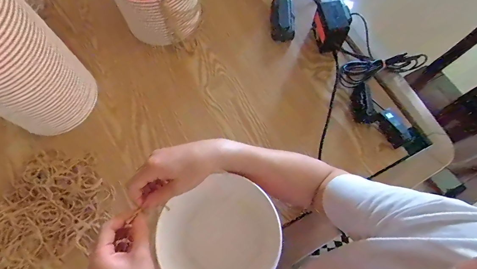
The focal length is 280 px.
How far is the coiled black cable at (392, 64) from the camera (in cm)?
59.2
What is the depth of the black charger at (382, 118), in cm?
54.7
